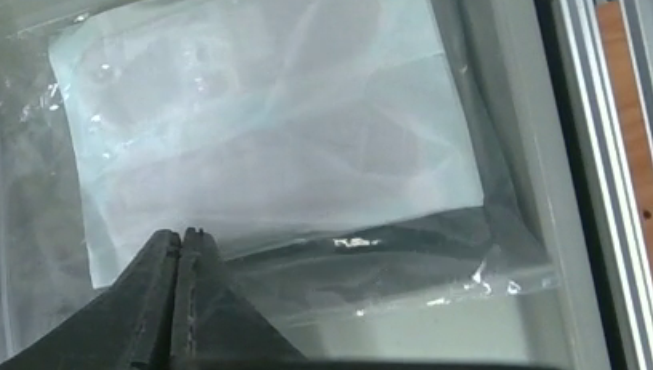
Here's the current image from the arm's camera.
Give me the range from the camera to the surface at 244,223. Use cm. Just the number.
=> 15.4
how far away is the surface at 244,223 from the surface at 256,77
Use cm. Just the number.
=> 3.3
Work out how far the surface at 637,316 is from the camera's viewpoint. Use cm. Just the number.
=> 13.2
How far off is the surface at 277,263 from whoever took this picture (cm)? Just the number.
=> 15.3
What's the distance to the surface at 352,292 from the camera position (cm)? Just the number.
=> 14.4
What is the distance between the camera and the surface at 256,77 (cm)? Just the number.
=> 15.0
